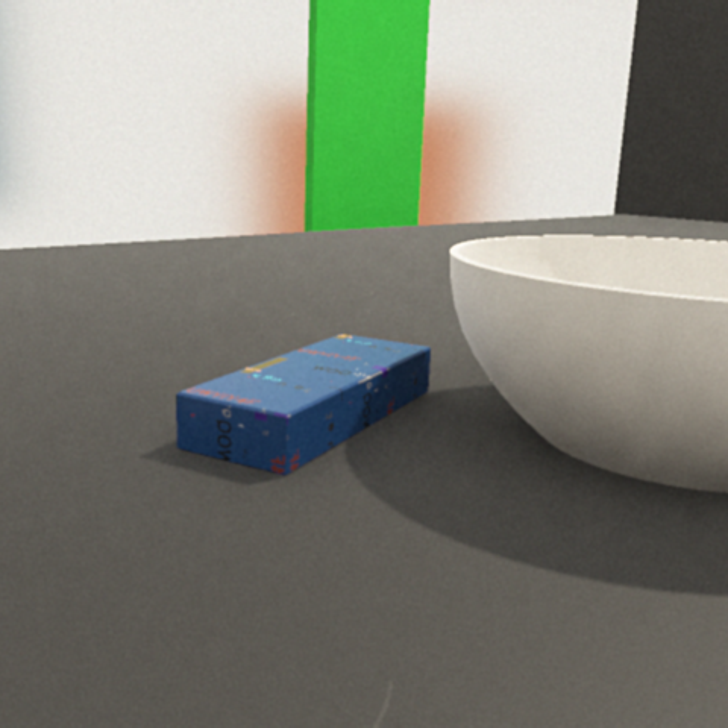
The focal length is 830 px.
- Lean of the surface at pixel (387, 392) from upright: 0 degrees
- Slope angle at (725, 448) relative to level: 53 degrees
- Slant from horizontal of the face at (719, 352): 79 degrees
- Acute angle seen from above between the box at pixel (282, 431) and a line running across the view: 63 degrees
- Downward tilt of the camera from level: 14 degrees
